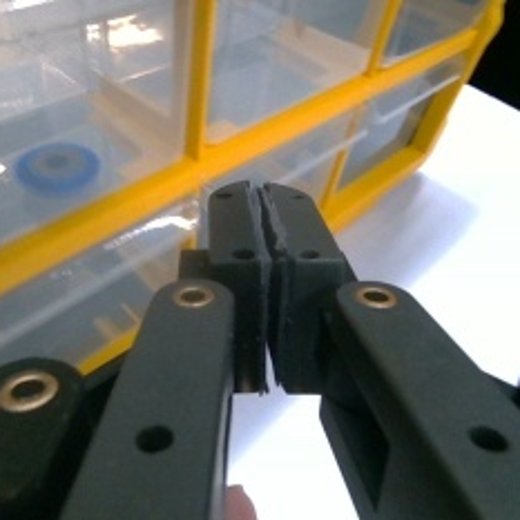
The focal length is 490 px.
The blue disc is approximately 16mm in width.
The blue disc is at a depth of 148mm.
